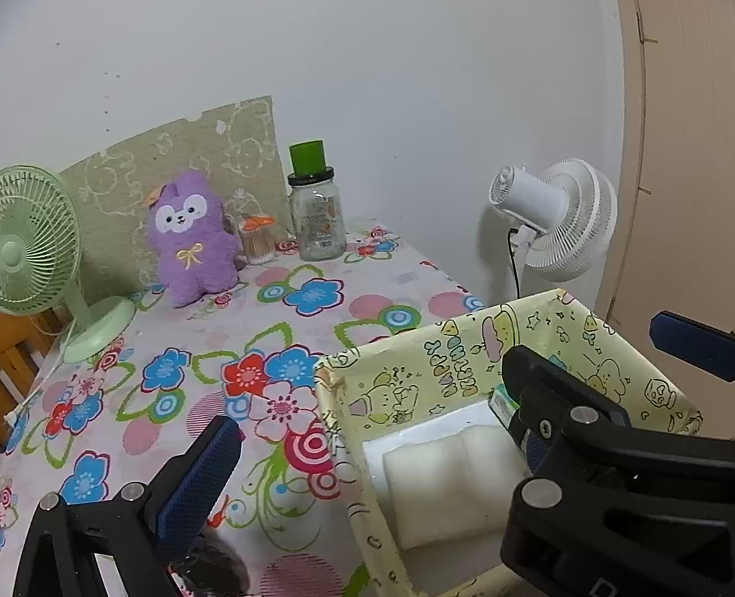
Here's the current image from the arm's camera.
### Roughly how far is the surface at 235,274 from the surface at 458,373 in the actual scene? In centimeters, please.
Roughly 40.5 cm

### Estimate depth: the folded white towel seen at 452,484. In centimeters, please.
Roughly 18.6 cm

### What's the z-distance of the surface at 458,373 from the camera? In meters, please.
Roughly 0.237 m

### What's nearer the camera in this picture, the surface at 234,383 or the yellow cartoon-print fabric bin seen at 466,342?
The yellow cartoon-print fabric bin seen at 466,342

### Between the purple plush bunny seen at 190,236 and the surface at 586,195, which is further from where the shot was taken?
The surface at 586,195

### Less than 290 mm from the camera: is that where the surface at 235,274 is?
No

